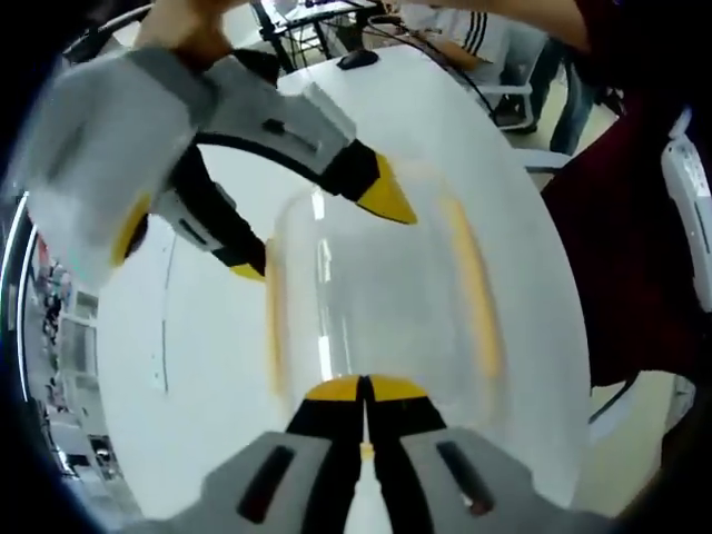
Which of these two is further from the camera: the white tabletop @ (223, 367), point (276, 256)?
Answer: The white tabletop @ (223, 367).
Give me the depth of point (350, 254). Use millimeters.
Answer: 237 mm.
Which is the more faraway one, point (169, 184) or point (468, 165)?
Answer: Point (468, 165).
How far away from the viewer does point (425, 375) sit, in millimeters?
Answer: 185 mm.
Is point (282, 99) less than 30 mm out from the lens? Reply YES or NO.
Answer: NO.
